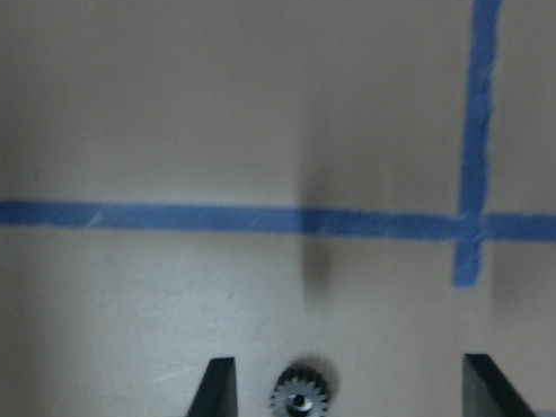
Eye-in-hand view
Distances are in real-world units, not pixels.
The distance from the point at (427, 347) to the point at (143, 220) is 12 cm.
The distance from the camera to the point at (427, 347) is 19 cm.
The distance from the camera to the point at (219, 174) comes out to 20 cm.
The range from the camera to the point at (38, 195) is 21 cm.
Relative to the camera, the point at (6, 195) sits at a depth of 21 cm.
